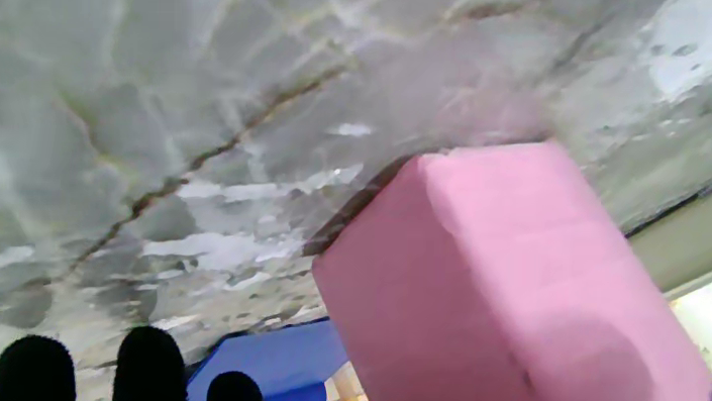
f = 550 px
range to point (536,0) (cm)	10.2
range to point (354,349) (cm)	15.3
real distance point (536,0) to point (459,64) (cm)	1.6
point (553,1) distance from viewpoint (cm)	10.5
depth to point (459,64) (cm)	10.8
